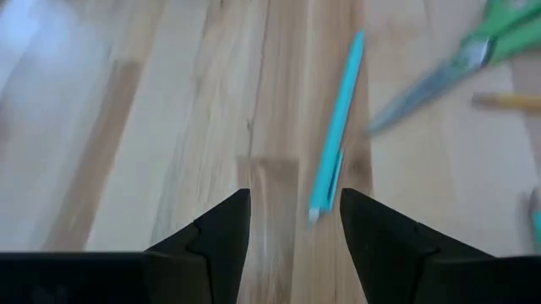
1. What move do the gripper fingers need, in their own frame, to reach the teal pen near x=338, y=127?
Right: 3.2 cm / up: 1.2 cm / forward: 7.4 cm.
